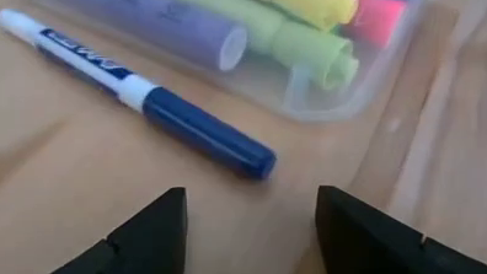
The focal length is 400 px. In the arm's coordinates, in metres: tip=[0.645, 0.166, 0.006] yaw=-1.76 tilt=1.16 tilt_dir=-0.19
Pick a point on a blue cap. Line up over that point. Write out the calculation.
Blue cap: pixel (209, 134)
Spot straight below the gripper: (257, 202)
Error right in the picture ≈ -0.013 m
Error up in the picture ≈ 0.015 m
Picture right, in the arm's axes = (cos(yaw), sin(yaw)) = (cos(-1.76), sin(-1.76)) = (-0.188, -0.982)
Picture up, in the arm's axes = (-sin(yaw), cos(yaw)) = (0.982, -0.188)
Move = error right × picture right + error up × picture up = -0.013 × (-0.188, -0.982) + 0.015 × (0.982, -0.188) = (0.017, 0.010) m
New position = tip + move = (0.645, 0.166) + (0.017, 0.010) = (0.662, 0.176) m
Distance to move = √(0.017² + 0.010²) = 0.01972 m
Already lined up (within 0.02 m)? 0.01972 < 0.02, so yes
